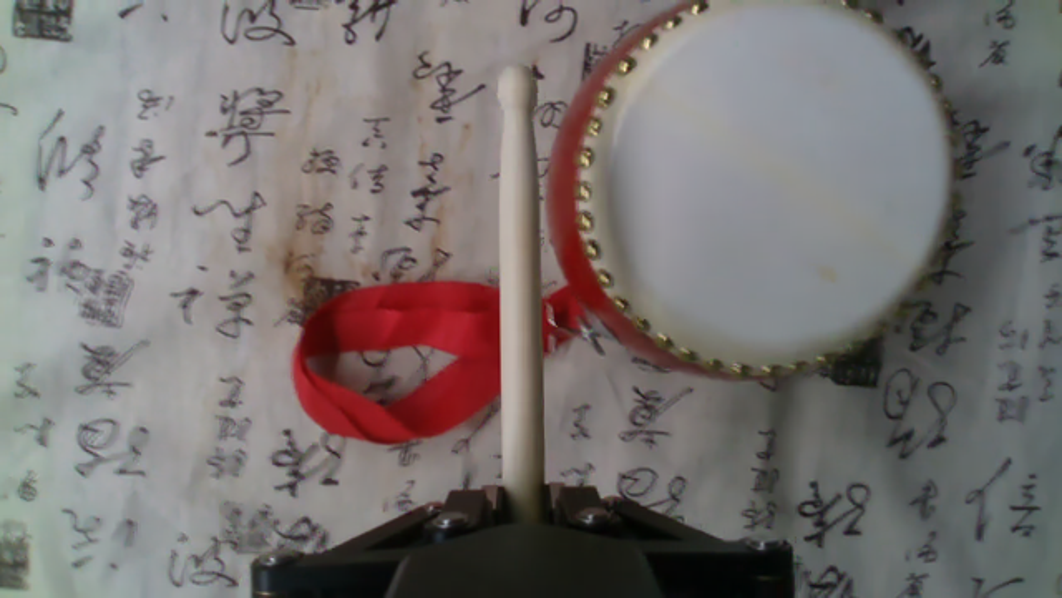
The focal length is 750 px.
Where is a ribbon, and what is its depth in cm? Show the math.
Location: (440, 316)
Endpoints: (394, 285), (398, 442)
Apparent size = √((398 - 394)² + (442 - 285)²) = 157 px
Real size ≈ 8.5 cm
Distance = focal length · real size / apparent size = 750 · 8.5 / 157 = 40.6 cm
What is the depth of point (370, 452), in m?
0.423
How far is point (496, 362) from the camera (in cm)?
40.7
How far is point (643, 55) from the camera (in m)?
0.307
